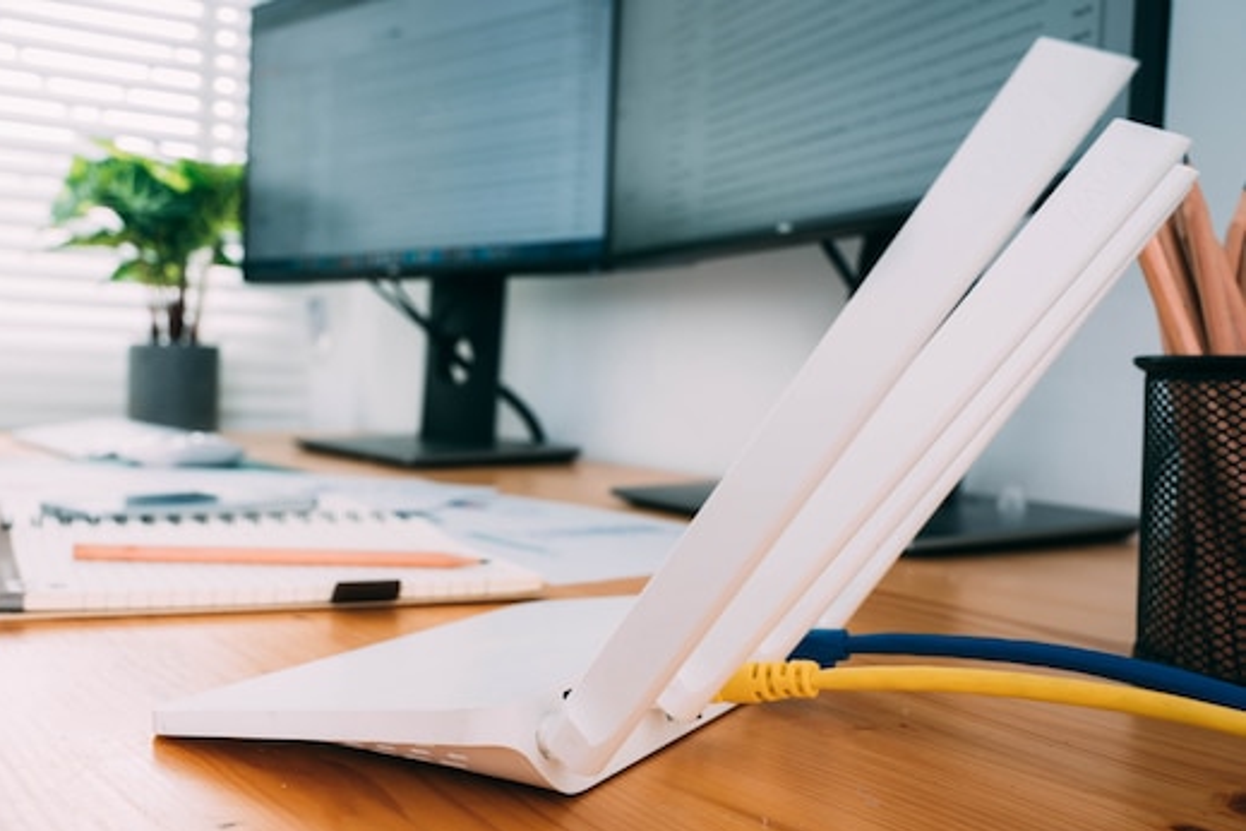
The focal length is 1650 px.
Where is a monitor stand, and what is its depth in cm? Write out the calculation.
Position in the image: (949, 519)
Opposite edges: (613, 491), (1131, 529)
Size in pixels = √((1131 - 613)² + (529 - 491)²) = 519 px
Real size ≈ 24.6 cm
Depth = focal length · real size / size in pixels = 1650 · 24.6 / 519 = 78.2 cm
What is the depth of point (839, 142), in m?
0.815
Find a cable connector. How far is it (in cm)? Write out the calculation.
Position in the image: (771, 683)
Opposite edges: (714, 697), (817, 676)
Size in pixels = √((817 - 714)² + (697 - 676)²) = 105 px
Real size ≈ 3.0 cm
Depth = focal length · real size / size in pixels = 1650 · 3.0 / 105 = 47.1 cm
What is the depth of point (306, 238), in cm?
127.9
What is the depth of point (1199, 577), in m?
0.539
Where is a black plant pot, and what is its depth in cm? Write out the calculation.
Position in the image: (174, 385)
Opposite edges: (130, 368), (217, 402)
Size in pixels = √((217 - 130)² + (402 - 368)²) = 93 px
Real size ≈ 7.4 cm
Depth = focal length · real size / size in pixels = 1650 · 7.4 / 93 = 131.3 cm
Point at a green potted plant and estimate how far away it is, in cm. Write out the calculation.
Position in the image: (159, 260)
Opposite edges: (138, 154), (193, 428)
Size in pixels = √((193 - 138)² + (428 - 154)²) = 279 px
Real size ≈ 22.4 cm
Depth = focal length · real size / size in pixels = 1650 · 22.4 / 279 = 132.5 cm
